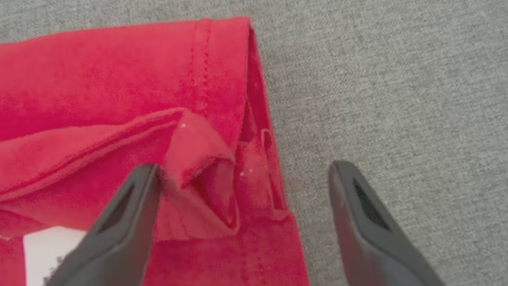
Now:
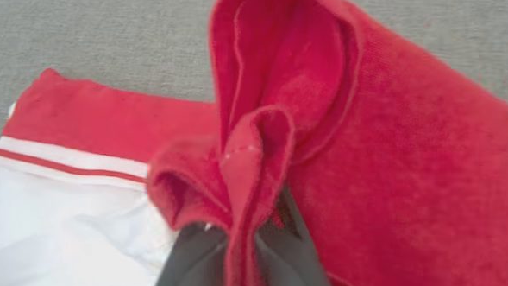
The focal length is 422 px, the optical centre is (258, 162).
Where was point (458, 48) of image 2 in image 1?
out of view
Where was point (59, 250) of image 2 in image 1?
out of view
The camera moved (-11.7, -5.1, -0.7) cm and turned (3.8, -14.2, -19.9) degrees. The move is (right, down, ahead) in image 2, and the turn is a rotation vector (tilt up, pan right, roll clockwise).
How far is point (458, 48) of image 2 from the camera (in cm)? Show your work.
In image 1: out of view, so can't triangulate
Depth ~ 20.4 cm
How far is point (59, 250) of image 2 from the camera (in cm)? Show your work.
In image 1: out of view, so can't triangulate
Depth ~ 18.5 cm
